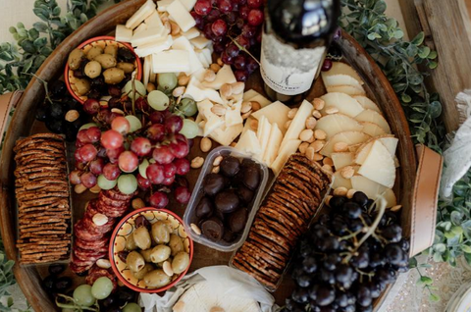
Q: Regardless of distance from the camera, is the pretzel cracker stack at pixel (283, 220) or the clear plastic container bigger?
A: The pretzel cracker stack.
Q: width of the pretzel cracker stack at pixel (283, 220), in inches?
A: 2.5 in.
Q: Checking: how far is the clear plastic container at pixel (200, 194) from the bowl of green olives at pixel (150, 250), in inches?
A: 3.9 in.
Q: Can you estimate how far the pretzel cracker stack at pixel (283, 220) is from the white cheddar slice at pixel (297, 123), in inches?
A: 5.5 in.
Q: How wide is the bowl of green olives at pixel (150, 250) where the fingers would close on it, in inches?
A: 4.3 in.
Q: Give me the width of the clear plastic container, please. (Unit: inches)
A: 3.5 in.
